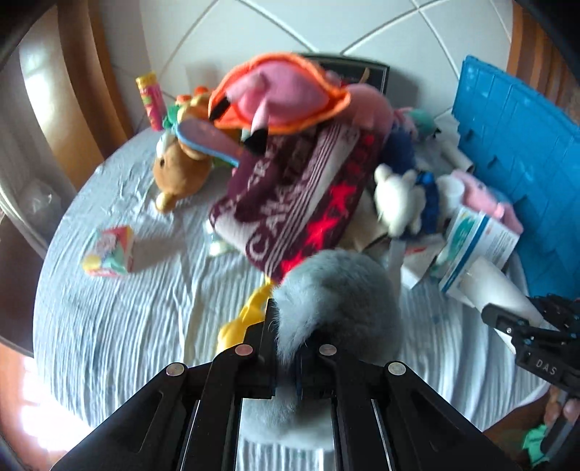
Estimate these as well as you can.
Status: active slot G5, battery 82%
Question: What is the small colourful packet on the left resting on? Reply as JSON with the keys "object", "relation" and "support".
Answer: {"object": "small colourful packet", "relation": "on", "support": "cloth-covered table"}

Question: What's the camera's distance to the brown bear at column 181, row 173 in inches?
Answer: 11.7

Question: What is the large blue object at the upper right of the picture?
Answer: A blue plastic container

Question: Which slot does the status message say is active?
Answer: G5

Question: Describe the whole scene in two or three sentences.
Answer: A table covered with a wrinkled, pale blue-grey cloth holds a pile of plush toys, a patterned maroon fabric and various small items. Black gripper parts reach in from the bottom towards a fluffy grey object, and another black mechanical device is at the right edge. A blue plastic container stands at the right, with a pale padded-looking surface behind the table.

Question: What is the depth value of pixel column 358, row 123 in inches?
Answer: 9.7

